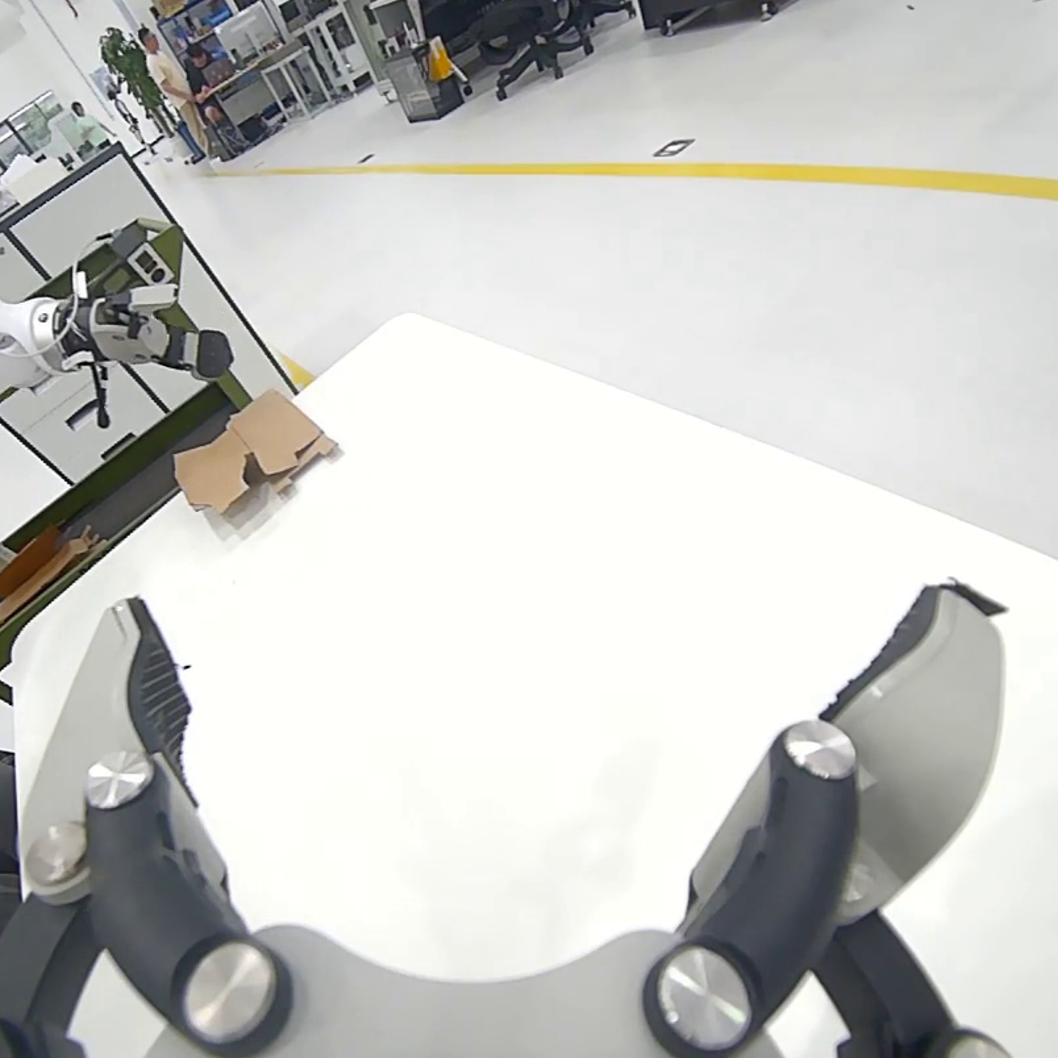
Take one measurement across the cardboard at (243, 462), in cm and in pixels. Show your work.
Physical size ≈ 14.6 cm
Edges: (190, 501), (308, 417)
Size in the image = sqrt((308 - 190)^2 + (501 - 417)^2) = 145 px
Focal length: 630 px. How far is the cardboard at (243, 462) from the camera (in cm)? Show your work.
Depth = focal length * physical size / size in the image = 630 * 14.6 / 145 = 63.4 cm
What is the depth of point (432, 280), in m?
2.118
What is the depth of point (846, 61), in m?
2.023
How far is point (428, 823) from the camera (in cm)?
34.5
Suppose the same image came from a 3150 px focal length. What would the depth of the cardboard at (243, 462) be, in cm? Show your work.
Depth = focal length * physical size / size in the image = 3150 * 14.6 / 145 = 317.2 cm
